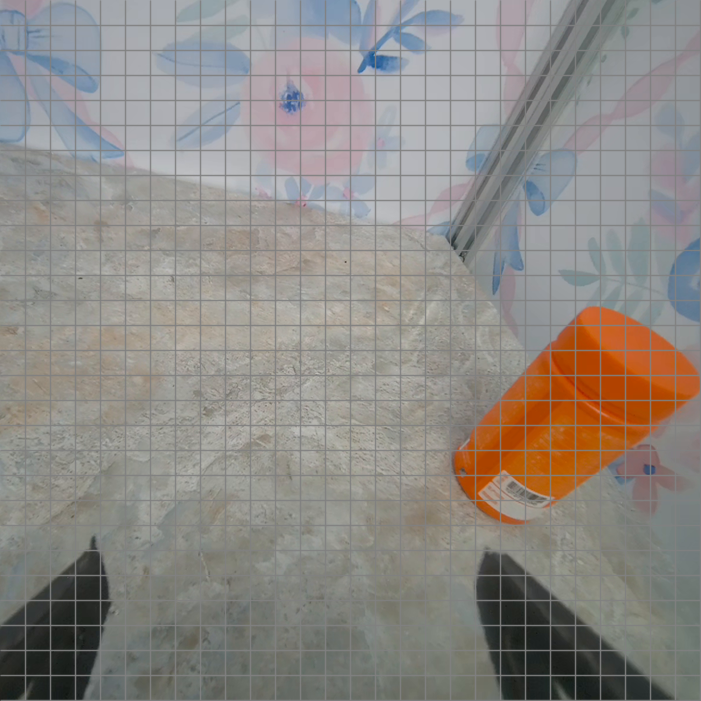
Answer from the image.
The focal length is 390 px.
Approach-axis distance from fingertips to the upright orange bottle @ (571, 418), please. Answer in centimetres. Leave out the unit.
7.9
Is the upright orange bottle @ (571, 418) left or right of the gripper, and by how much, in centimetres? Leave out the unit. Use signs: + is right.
12.4
